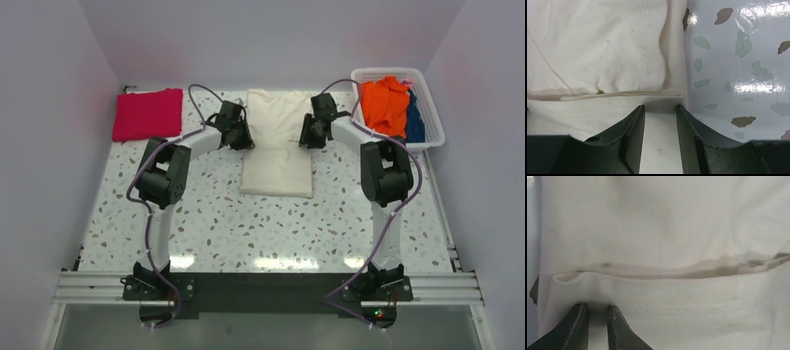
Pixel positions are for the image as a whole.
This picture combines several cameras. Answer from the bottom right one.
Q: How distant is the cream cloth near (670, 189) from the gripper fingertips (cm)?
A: ~7.3 cm.
